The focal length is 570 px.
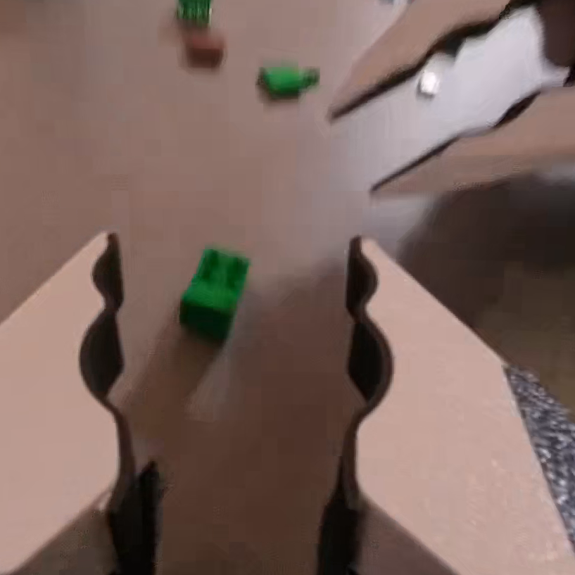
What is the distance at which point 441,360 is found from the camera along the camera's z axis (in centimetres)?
9.6

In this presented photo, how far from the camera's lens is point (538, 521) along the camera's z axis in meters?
0.071

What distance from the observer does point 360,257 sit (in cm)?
12.6

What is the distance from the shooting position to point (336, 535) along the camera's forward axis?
6.8cm
